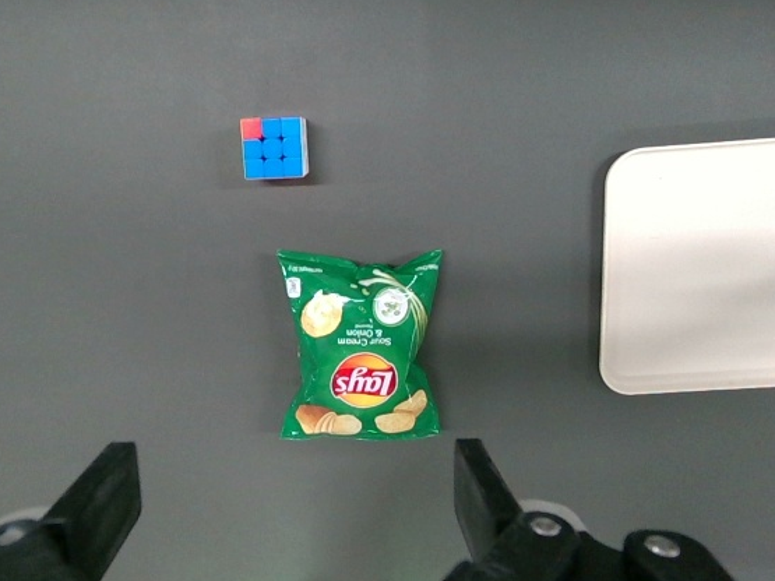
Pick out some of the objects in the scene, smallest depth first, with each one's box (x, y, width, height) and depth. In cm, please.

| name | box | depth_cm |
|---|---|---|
| rubik's cube | [240, 117, 69, 63] | 49.1 |
| green chip bag | [278, 250, 165, 190] | 52.8 |
| white tray | [599, 140, 176, 254] | 56.1 |

